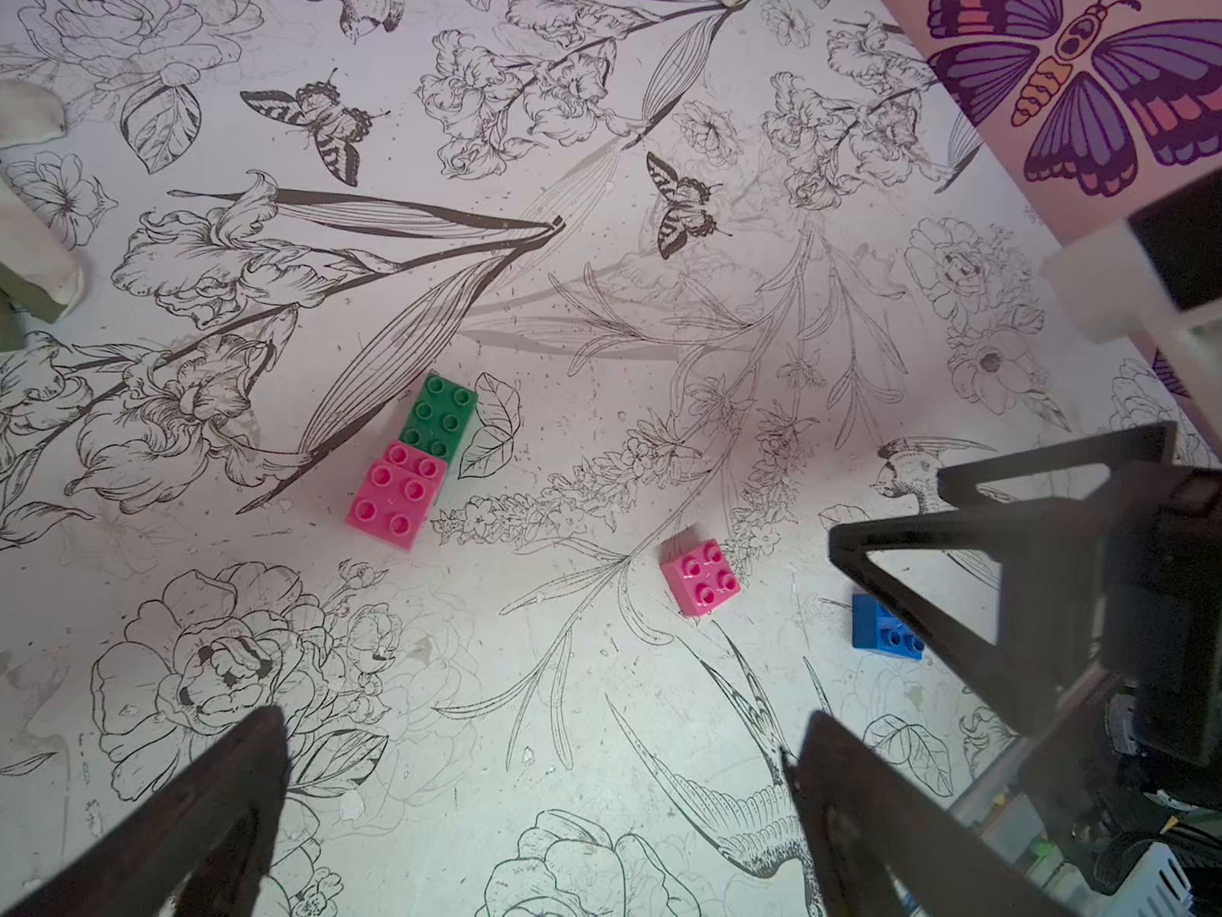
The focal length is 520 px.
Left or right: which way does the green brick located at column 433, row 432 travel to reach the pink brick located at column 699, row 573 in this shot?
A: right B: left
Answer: A
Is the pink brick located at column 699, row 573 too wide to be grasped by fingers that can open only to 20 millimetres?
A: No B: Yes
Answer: B
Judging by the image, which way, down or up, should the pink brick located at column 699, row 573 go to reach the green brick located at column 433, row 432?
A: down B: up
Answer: B
